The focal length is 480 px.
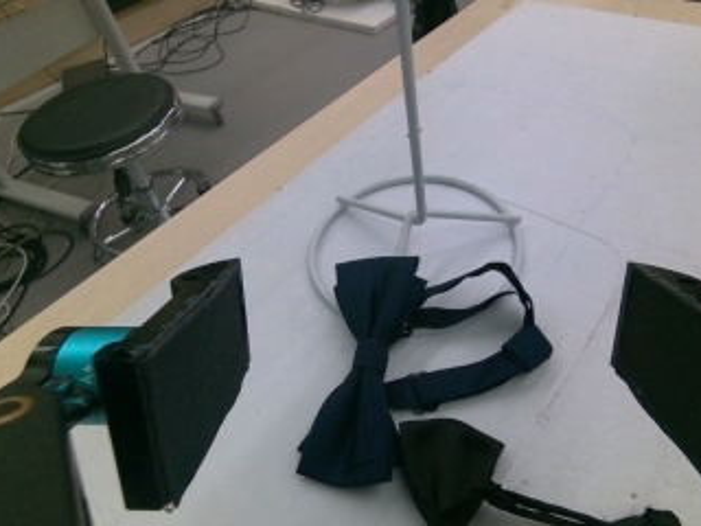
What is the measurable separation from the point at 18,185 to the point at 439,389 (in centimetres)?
167.5

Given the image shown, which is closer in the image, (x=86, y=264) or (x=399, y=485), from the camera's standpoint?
(x=399, y=485)

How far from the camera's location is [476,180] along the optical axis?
1.111ft

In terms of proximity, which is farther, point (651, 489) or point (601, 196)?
point (601, 196)

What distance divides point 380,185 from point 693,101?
0.27m

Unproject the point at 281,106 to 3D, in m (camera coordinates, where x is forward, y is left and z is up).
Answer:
(1.734, 0.246, 0.567)

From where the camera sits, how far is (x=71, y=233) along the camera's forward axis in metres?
1.43

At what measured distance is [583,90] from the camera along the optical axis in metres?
0.40

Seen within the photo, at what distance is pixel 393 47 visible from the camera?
1.91 meters

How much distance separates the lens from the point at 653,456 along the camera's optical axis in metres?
0.20

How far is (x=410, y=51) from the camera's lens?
0.670 ft

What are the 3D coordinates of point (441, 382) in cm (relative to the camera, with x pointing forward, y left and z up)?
(23.5, -4.6, -6.0)

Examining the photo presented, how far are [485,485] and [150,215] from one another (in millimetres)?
1152

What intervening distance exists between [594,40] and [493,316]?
35.1cm

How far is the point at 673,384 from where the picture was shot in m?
0.08

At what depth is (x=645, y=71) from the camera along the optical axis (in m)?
0.40

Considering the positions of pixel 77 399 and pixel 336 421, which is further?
pixel 336 421

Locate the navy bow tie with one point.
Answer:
[373,362]
